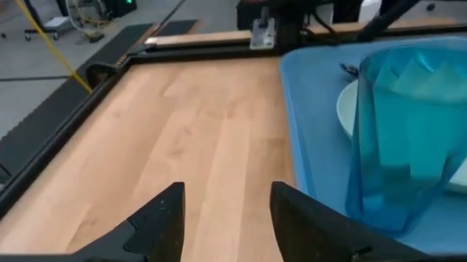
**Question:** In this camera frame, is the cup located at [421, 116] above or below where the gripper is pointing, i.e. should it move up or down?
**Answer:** Up

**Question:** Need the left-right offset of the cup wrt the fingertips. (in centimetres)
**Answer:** Right: 12.9 cm

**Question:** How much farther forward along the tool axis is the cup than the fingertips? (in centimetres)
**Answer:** 8.4 cm

